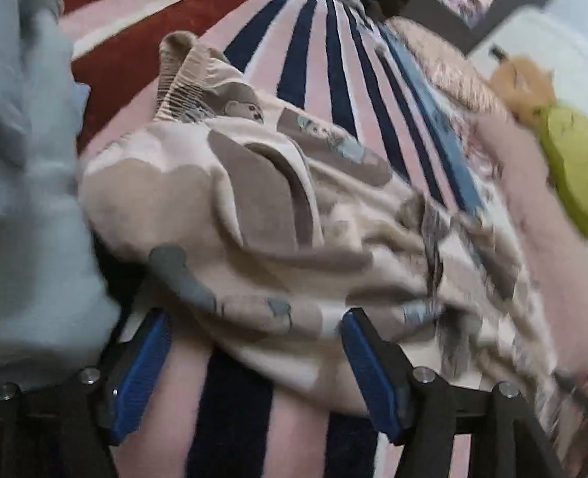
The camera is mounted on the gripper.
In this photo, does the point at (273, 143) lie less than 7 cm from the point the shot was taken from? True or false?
False.
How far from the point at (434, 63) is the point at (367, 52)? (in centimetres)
About 31.7 cm.
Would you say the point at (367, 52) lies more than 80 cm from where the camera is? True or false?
False.
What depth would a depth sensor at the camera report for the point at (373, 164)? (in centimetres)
About 25.2 cm.
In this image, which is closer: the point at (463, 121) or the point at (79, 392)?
The point at (79, 392).
